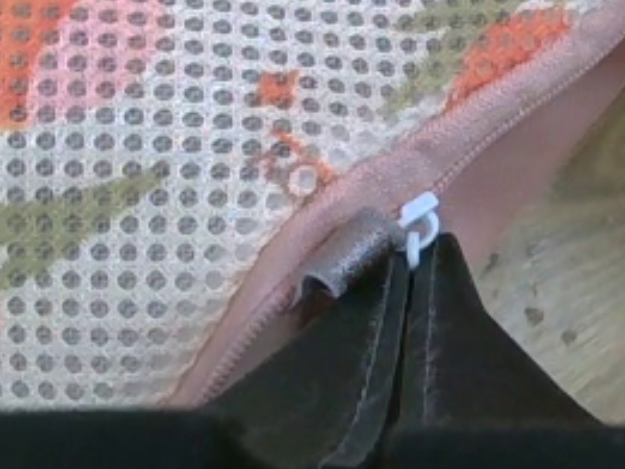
Which is further into the scene, the spot at pixel (458, 391) or the spot at pixel (403, 269)?
the spot at pixel (403, 269)
Find out if the spot at pixel (408, 307) is farther than 200 millimeters from the camera
nope
Estimate the camera's range to the spot at pixel (250, 235).
131 millimeters
From where this photo was taken, how far away is the spot at pixel (187, 22)?
136 millimeters
